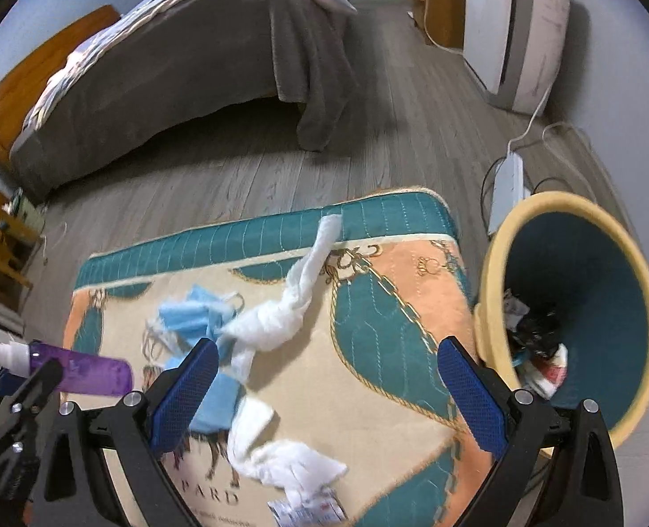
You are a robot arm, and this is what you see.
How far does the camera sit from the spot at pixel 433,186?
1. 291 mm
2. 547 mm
2
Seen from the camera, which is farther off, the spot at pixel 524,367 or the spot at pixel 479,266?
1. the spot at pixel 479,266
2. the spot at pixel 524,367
1
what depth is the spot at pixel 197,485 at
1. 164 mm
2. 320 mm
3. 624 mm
1
